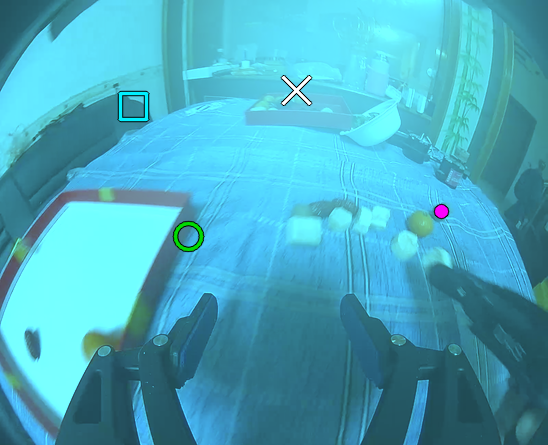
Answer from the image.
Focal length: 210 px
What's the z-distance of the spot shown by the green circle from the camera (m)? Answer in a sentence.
Its depth is about 0.192 m.
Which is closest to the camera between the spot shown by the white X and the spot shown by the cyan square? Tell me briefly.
The spot shown by the white X, I think.
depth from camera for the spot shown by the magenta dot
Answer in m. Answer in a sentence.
The depth is 0.225 m.
